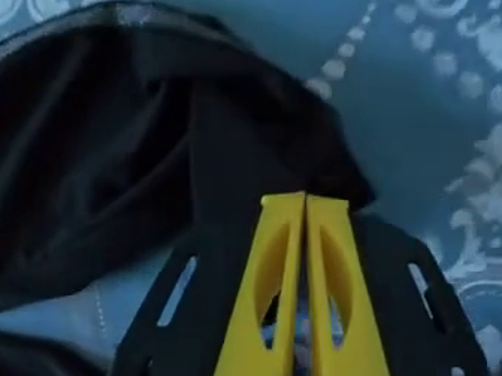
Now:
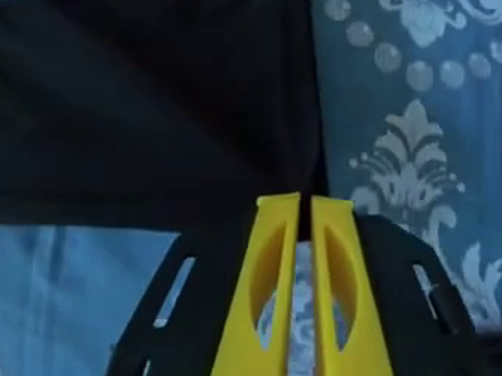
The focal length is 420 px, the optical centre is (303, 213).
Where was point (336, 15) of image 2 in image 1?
[422, 46]
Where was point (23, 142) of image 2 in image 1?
[133, 192]
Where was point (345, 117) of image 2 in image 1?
[439, 144]
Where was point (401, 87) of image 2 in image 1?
[484, 112]
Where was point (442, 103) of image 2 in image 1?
out of view
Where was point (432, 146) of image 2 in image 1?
out of view
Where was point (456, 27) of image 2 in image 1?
out of view
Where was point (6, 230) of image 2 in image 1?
[126, 276]
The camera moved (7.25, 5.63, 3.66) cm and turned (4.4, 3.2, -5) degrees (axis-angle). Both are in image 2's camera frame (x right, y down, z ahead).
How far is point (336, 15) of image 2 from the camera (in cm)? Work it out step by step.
In image 1: (422, 46)
Lens distortion: too large to triangulate
Estimated depth ≈ 35.0 cm
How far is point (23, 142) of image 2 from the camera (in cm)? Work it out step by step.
In image 1: (133, 192)
Lens distortion: too large to triangulate
Estimated depth ≈ 32.0 cm
